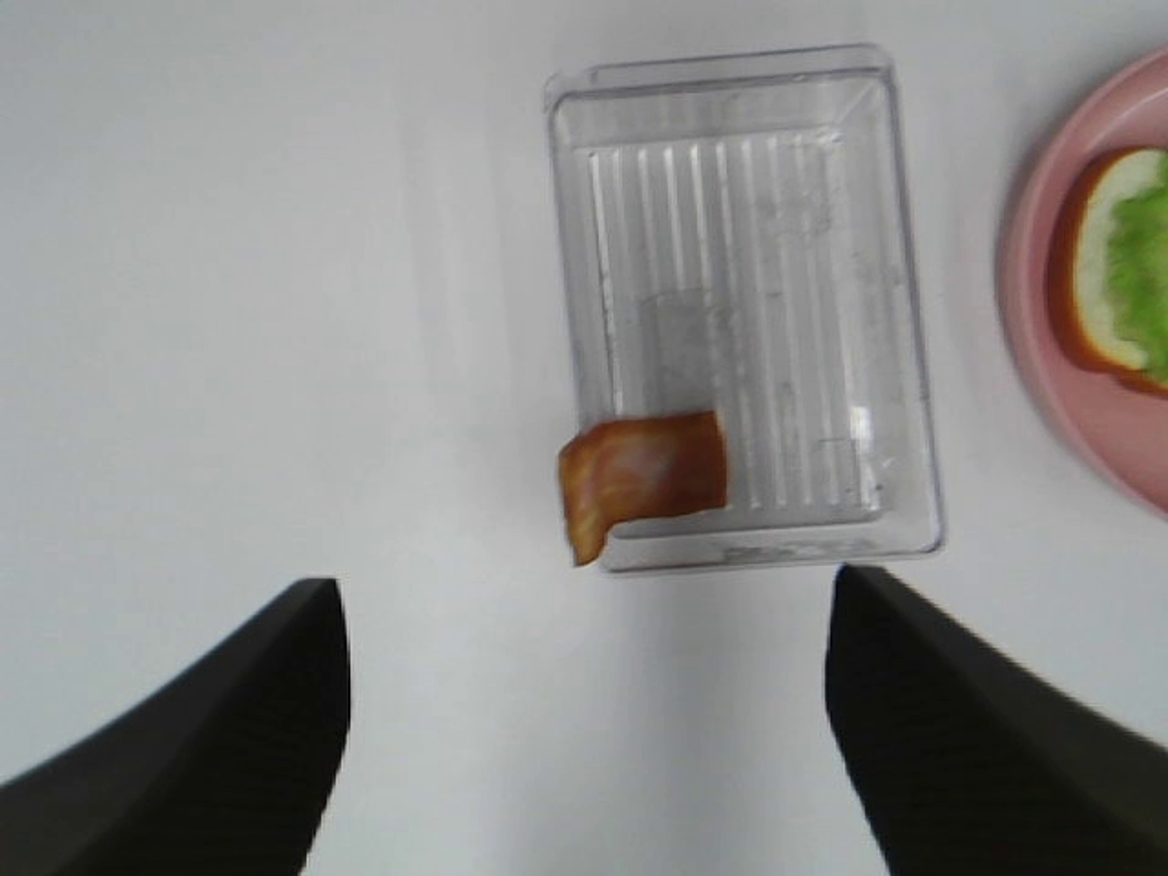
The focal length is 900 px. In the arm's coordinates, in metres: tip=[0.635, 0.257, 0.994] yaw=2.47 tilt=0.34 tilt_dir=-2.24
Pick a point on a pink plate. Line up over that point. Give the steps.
Pink plate: pixel (1114, 424)
Spot straight below the gripper: (568, 481)
Error right in the picture: about 0.228 m
Error up in the picture: about 0.020 m
Picture right, in the arm's axes = (cos(yaw), sin(yaw)) = (cos(2.47), sin(2.47)) = (-0.783, 0.622)
Picture up, in the arm's axes = (-sin(yaw), cos(yaw)) = (-0.622, -0.783)
Move = error right * picture right + error up * picture up = 0.228 * (-0.783, 0.622) + 0.020 * (-0.622, -0.783) = (-0.191, 0.126) m
Target = tip + move = (0.635, 0.257) + (-0.191, 0.126) = (0.444, 0.383) m
Length of the move = sqrt((-0.191)^2 + 0.126^2) = 0.229 m
Lined up to begin with (within 0.02 m)? 0.229 >= 0.02, so no
